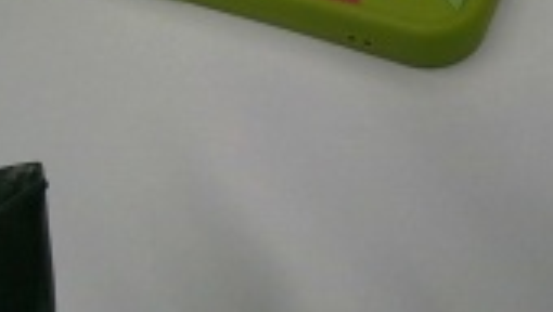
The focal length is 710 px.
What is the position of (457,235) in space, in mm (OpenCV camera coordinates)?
(41, 18, 157)

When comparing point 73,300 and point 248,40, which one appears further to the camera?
point 248,40

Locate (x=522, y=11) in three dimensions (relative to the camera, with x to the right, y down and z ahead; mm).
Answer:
(67, -40, 188)

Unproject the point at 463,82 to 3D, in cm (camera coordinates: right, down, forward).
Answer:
(4.8, -1.9, 17.8)

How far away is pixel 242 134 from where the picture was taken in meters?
0.179

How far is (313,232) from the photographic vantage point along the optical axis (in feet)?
0.532

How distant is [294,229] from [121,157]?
0.049 metres

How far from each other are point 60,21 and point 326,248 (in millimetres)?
107

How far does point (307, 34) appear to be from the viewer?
19.3 cm

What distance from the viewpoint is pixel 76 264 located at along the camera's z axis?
16.7cm

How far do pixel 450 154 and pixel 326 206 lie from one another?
0.032 meters

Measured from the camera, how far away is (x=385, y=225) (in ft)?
0.527

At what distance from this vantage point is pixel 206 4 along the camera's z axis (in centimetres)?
20.3

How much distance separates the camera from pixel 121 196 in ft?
0.573

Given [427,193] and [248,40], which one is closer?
[427,193]

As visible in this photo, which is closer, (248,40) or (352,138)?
(352,138)

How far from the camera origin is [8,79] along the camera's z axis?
0.654 feet

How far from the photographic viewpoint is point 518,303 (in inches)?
5.78

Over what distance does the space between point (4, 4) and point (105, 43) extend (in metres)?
0.038

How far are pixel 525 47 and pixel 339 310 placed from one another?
0.281 ft
